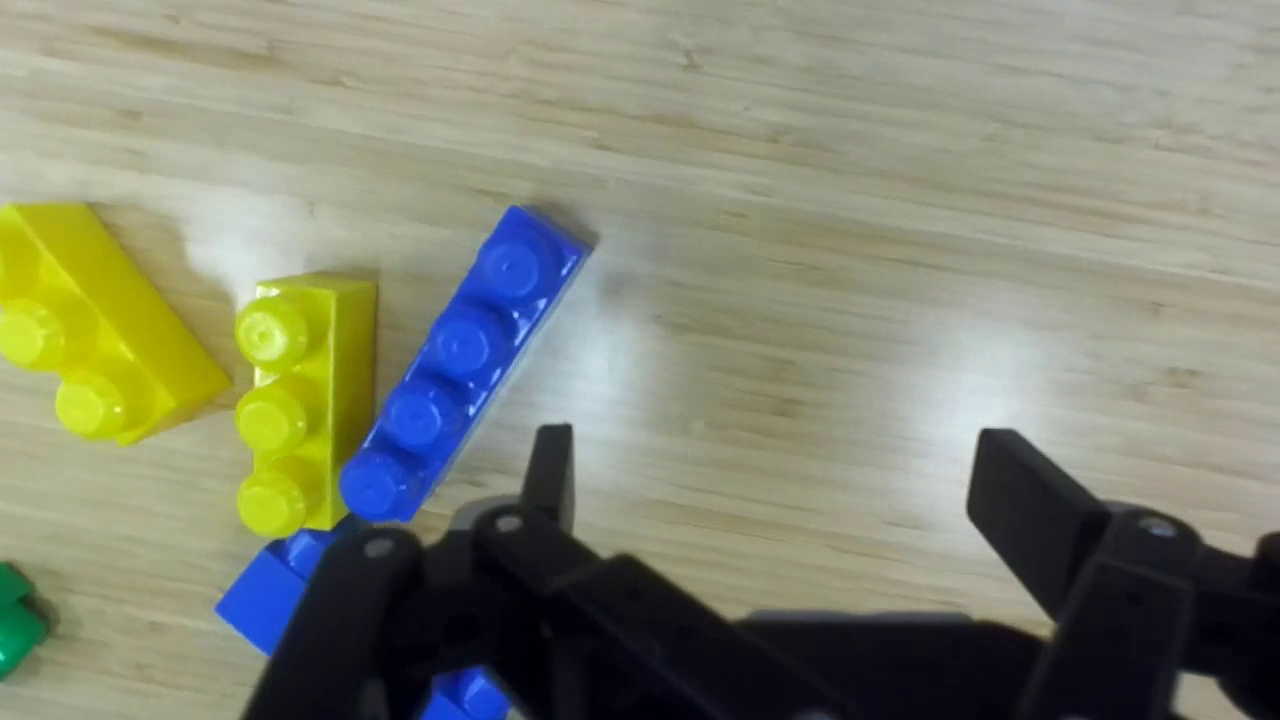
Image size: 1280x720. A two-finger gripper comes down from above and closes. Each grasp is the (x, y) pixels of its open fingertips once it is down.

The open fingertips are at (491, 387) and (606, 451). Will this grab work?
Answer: No

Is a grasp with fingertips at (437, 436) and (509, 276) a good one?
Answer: No

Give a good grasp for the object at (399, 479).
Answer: [[410, 324], [528, 401]]

